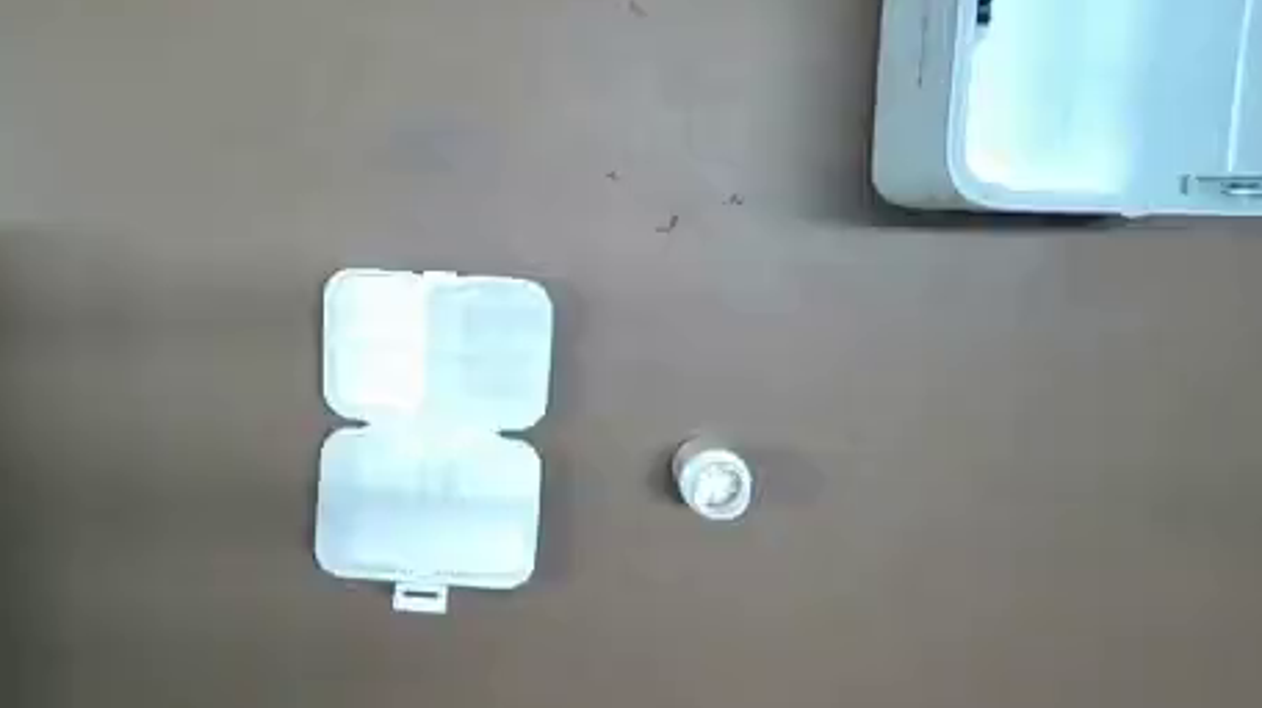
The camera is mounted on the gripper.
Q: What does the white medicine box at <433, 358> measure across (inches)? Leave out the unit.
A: 3.9
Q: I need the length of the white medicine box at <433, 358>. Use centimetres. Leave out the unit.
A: 16.4
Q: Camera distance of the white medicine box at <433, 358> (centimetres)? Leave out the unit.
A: 52.2
